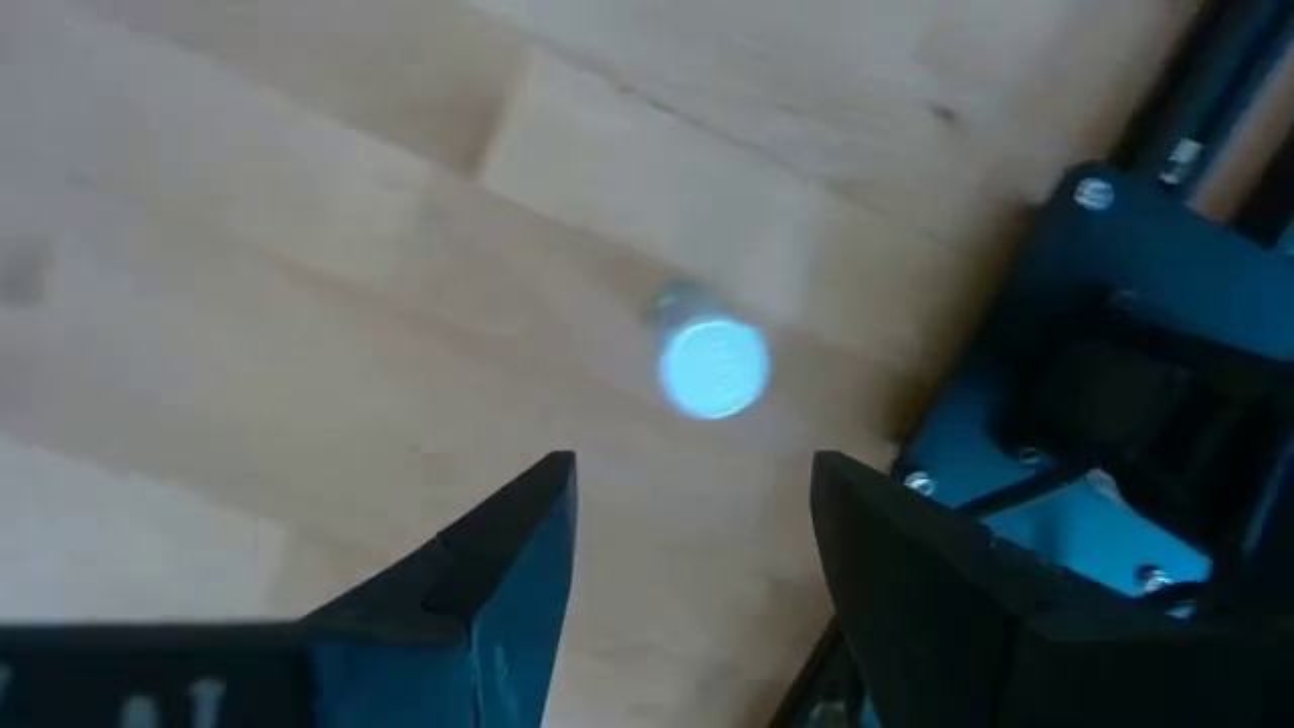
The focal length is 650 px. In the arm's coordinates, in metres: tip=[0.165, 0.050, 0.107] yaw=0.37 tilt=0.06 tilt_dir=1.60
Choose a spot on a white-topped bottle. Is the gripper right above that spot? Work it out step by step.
White-topped bottle: pixel (712, 369)
Spot straight below the gripper: (682, 369)
Gap right in the image ~ 0.008 m
Gap up in the image ~ 0.000 m
Image right, in the arm's axes = (cos(yaw), sin(yaw)) = (cos(0.37), sin(0.37)) = (0.932, 0.362)
Image up, in the arm's axes = (-sin(yaw), cos(yaw)) = (-0.362, 0.932)
Move = gap right * image right + gap up * image up = 0.008 * (0.932, 0.362) + 0.000 * (-0.362, 0.932) = (0.007, 0.003) m
New position = tip + move = (0.165, 0.050) + (0.007, 0.003) = (0.172, 0.053) m
Distance to move = sqrt(0.007**2 + 0.003**2) = 0.008 m
Lined up (within 0.02 m)? 0.008 < 0.02, so yes
